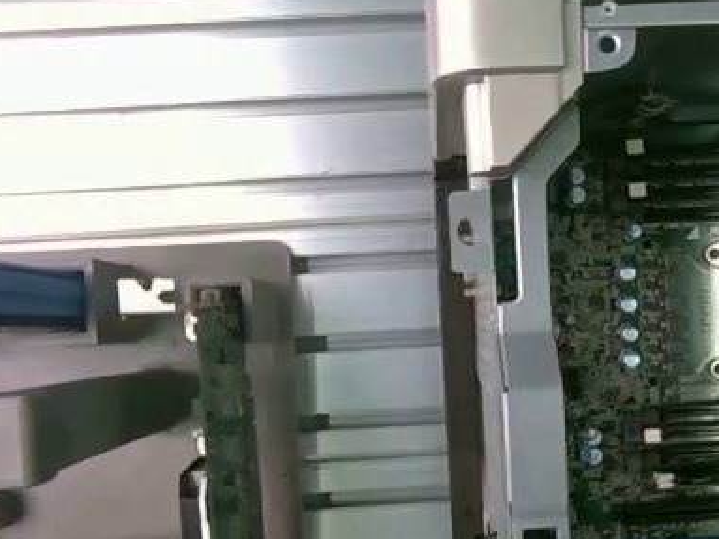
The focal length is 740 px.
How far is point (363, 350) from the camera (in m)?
0.375
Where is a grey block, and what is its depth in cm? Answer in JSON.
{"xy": [10, 440], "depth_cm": 22.6}
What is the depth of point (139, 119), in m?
0.368
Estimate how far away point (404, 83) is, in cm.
37.0
